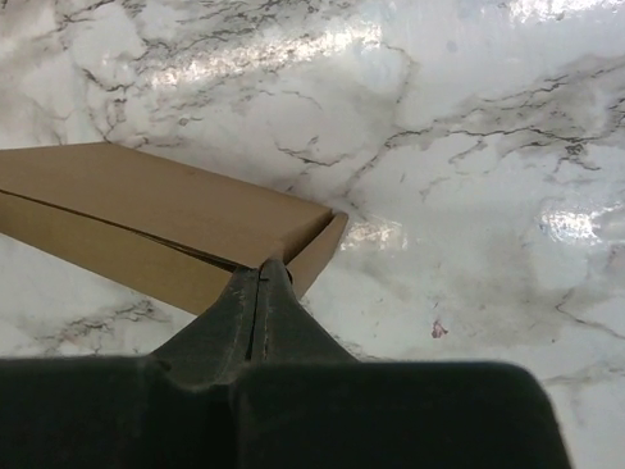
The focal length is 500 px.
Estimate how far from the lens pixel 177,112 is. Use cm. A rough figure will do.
Roughly 24 cm from the viewpoint.
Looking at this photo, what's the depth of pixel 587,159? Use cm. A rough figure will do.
20 cm.
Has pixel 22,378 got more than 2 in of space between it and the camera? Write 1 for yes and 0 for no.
0
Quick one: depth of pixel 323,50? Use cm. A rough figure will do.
I'd say 21 cm.
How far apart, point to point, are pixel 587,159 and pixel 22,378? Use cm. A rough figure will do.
They're about 21 cm apart.
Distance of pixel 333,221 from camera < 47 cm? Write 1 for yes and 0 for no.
1
